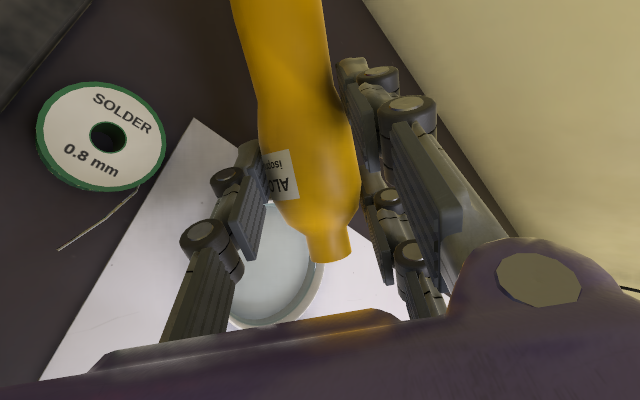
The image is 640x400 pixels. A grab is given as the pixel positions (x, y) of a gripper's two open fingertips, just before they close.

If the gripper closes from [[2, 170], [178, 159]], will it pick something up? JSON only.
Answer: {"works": true}

